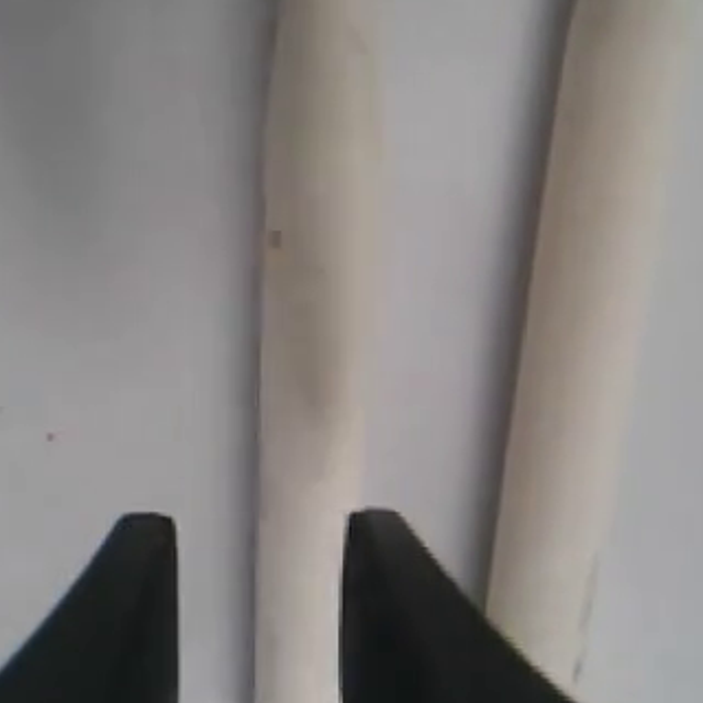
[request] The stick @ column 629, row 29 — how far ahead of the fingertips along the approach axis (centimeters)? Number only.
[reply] 4.1
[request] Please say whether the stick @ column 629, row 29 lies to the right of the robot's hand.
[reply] yep
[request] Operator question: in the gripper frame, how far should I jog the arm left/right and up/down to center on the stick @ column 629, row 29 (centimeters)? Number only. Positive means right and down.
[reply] [4.7, -5.7]
